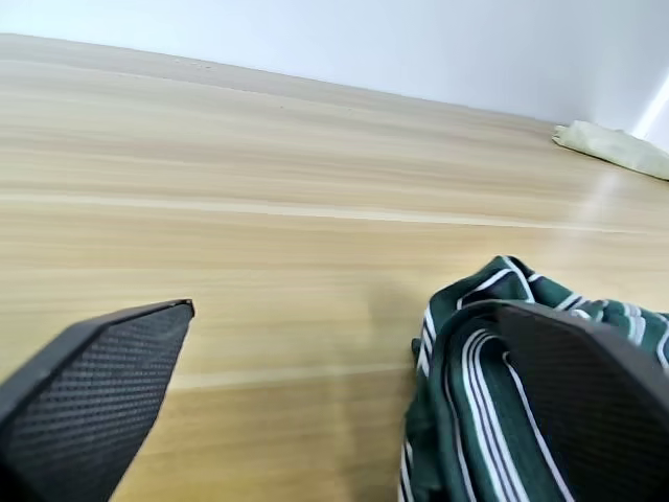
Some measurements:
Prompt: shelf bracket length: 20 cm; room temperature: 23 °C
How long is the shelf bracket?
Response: 20 cm

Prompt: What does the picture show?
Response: It shows a robot gripper's view of a wood-grain surface with a striped fabric item and a pale item farther back.

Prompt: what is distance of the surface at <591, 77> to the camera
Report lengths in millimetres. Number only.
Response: 612

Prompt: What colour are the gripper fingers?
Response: Black or dark grey

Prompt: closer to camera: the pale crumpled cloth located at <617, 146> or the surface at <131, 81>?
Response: surface at <131, 81>

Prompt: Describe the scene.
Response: A dark green striped cloth lies bunched up on a light wood-grain surface, beside one of the two dark gripper fingers at the bottom of the view. A pale, cloth-like item rests near the far edge at the right. Behind the surface is a plain, whitish background.

